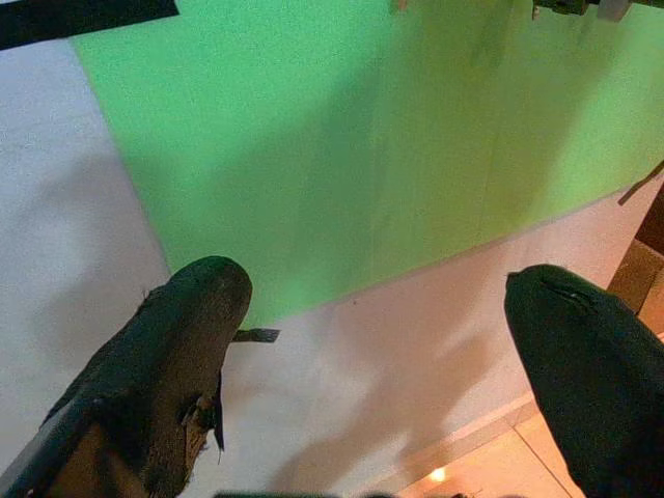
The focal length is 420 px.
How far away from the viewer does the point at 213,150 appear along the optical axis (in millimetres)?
259

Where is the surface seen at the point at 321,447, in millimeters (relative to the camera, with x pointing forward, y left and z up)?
(587, 18, -269)

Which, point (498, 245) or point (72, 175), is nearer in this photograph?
point (72, 175)

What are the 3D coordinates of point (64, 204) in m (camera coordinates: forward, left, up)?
(0.241, 0.154, 0.028)

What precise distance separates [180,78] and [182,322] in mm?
198

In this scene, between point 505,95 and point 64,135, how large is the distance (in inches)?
12.09

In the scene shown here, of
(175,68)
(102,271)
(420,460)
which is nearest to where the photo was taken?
(175,68)

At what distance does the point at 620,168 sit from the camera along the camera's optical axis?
479mm

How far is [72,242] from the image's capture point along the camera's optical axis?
255 millimetres

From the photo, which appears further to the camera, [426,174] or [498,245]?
[498,245]

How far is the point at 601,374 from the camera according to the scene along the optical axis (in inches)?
2.72

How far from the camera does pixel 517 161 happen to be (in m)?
0.39

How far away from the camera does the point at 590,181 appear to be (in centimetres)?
46.6

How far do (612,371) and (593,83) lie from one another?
39.5cm

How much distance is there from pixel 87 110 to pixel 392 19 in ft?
0.60

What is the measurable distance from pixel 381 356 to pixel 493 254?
0.17 metres

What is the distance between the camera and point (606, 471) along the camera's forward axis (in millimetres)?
67

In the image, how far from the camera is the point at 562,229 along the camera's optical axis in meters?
0.51

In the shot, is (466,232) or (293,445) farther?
(293,445)

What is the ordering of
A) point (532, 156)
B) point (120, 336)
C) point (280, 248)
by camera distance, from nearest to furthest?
point (120, 336), point (280, 248), point (532, 156)

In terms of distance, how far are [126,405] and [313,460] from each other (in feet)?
2.00

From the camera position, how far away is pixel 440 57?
28.8cm

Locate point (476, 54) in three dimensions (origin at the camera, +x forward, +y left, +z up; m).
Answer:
(0.299, -0.102, 0.143)
